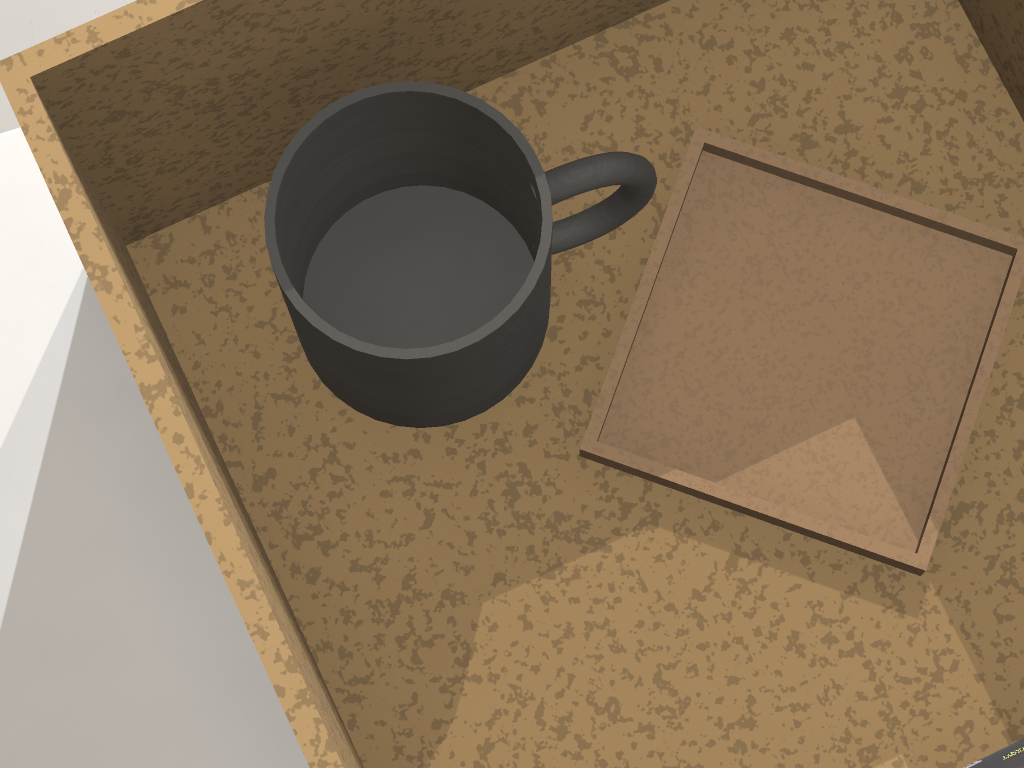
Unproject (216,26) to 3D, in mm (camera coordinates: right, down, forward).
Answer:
(-81, -98, 709)

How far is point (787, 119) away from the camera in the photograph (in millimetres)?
855

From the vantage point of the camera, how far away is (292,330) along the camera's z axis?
0.841 m

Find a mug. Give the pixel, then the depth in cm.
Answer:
[428, 247], 84.2 cm

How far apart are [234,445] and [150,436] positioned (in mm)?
28

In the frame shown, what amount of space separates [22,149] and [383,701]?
22.0 centimetres

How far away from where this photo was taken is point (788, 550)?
0.824 metres

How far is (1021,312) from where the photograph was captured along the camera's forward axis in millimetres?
841

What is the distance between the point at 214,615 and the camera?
0.824m

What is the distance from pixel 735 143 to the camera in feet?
2.760

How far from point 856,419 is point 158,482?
22.5 centimetres

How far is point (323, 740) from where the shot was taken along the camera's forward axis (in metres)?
0.646

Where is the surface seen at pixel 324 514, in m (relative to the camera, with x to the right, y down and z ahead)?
(-0.060, 0.042, 0.828)

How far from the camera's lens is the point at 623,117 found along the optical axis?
0.856 metres

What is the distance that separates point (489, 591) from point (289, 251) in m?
0.126
